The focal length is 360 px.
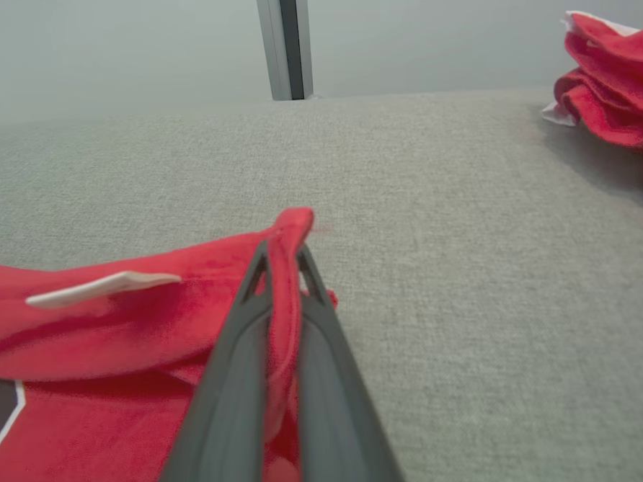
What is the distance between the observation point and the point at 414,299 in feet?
0.50

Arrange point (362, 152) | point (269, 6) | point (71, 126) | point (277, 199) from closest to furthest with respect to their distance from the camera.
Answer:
point (277, 199) → point (362, 152) → point (71, 126) → point (269, 6)

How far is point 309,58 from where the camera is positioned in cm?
60.3

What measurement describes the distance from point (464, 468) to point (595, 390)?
55 mm

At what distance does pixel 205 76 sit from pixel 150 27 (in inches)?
4.59

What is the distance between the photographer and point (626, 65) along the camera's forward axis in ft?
0.64

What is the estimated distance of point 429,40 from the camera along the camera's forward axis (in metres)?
0.57

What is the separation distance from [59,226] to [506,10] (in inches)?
25.33

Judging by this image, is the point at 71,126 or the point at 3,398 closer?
the point at 3,398

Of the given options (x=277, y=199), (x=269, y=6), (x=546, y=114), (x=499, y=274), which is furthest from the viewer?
(x=269, y=6)

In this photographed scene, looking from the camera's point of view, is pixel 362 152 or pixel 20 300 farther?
pixel 362 152

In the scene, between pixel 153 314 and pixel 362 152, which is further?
pixel 362 152

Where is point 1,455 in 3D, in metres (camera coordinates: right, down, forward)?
(-0.111, 0.076, 0.110)

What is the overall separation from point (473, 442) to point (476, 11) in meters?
0.62

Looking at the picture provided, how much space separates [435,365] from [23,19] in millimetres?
842

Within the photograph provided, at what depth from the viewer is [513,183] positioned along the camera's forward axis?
0.681 feet

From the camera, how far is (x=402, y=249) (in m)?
0.17

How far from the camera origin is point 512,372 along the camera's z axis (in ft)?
0.43

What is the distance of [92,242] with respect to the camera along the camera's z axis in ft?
0.60

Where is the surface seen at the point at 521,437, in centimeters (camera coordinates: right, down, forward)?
(6.3, 6.2, 11.7)

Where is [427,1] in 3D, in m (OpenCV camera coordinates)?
(0.159, -0.362, 0.531)

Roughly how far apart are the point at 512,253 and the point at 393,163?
3.59 inches

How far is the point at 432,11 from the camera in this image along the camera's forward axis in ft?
1.77
